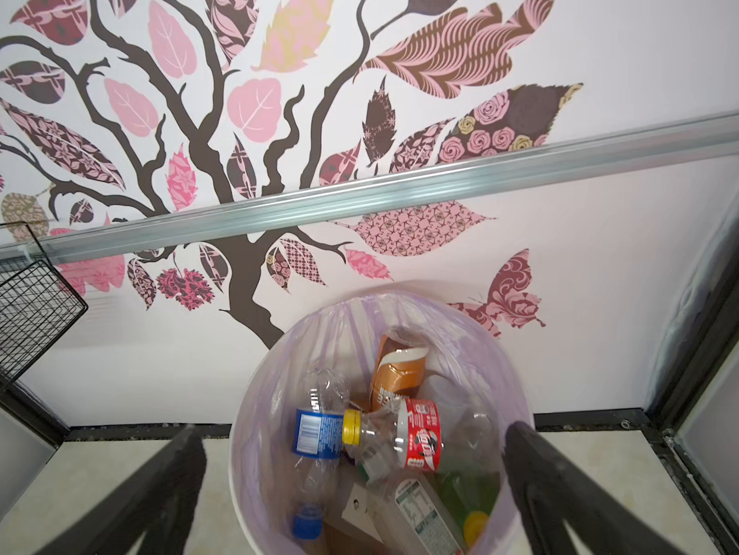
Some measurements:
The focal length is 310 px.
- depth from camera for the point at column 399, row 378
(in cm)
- 36.5 centimeters
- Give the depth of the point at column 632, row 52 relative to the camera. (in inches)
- 11.1 inches
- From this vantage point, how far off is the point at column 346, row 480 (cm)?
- 38.7 centimeters
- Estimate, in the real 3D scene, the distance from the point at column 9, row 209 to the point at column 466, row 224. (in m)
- 0.610 meters
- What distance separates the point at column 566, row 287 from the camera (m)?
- 0.451 meters
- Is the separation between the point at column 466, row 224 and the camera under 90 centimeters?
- yes
